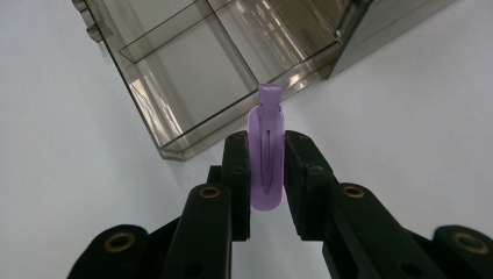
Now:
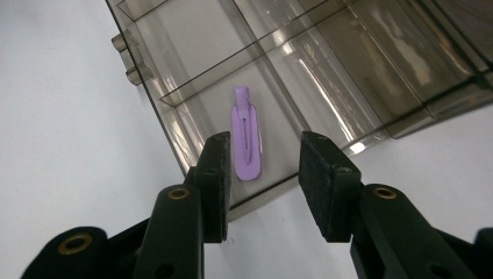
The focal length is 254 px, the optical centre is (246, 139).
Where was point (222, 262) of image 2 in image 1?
[180, 197]
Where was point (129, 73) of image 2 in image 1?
[90, 30]
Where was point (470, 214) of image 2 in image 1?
[388, 140]
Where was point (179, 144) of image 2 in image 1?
[140, 96]
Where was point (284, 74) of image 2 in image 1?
[232, 30]
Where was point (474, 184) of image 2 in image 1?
[392, 115]
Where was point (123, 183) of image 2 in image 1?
[89, 134]
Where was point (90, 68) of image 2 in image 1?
[53, 31]
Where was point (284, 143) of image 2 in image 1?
[233, 89]
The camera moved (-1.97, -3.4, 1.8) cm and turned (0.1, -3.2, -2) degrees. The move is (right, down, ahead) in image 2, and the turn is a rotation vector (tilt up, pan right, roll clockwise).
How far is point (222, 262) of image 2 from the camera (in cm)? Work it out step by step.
Same point in image 1: (180, 197)
Lens distortion: small
Without the rotation = (180, 197) rotated by (-0.1, 3.2, 2) degrees = (193, 195)
Shift in y = 195 - 262 = -67 px
Pixels from centre = 195 - 139 = 56 px
Depth = (focal length * move down - pixels from centre * move ahead) / shift = (254 * (-3.4) - 56 * 1.8) / (-67) = (-863.6 - 100.8) / (-67) = -964.4 / (-67) = 14.4 cm
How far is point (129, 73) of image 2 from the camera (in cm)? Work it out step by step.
Same point in image 1: (90, 30)
Lens distortion: small
Without the rotation = (90, 30) rotated by (-0.1, 3.2, 2) degrees = (113, 29)
Shift in y = 29 - 73 = -44 px
Pixels from centre = 29 - 139 = -110 px
Depth = (focal length * move down - pixels from centre * move ahead) / shift = (254 * (-3.4) - (-110) * 1.8) / (-44) = (-863.6 - (-198)) / (-44) = -665.6 / (-44) = 15.1 cm
